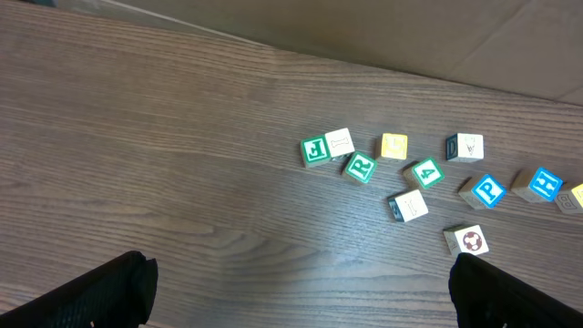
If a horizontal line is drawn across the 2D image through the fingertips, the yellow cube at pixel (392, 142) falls above it.
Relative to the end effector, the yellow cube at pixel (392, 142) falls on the right.
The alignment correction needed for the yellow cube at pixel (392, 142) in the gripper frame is 12 cm right and 6 cm down.
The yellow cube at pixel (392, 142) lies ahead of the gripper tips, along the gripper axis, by 26 cm.
